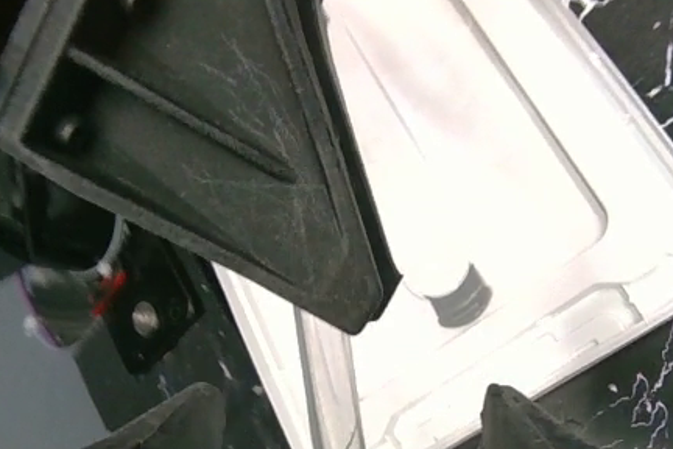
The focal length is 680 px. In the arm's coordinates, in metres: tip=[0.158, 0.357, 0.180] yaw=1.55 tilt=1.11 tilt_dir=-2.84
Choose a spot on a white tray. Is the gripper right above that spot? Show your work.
White tray: at (535, 181)
Where the gripper would land: (567, 406)
Error right in the picture ≈ -0.007 m
Error up in the picture ≈ 0.098 m
Picture right, in the arm's axes = (cos(yaw), sin(yaw)) = (cos(1.55), sin(1.55)) = (0.021, 1.000)
Picture up, in the arm's axes = (-sin(yaw), cos(yaw)) = (-1.000, 0.021)
Move = error right × picture right + error up × picture up = -0.007 × (0.021, 1.000) + 0.098 × (-1.000, 0.021) = (-0.098, -0.005) m
New position = tip + move = (0.158, 0.357) + (-0.098, -0.005) = (0.060, 0.352) m
Length of the move = √((-0.098)² + (-0.005)²) = 0.098 m
Lined up (within 0.02 m)? 0.098 ≥ 0.02, so no
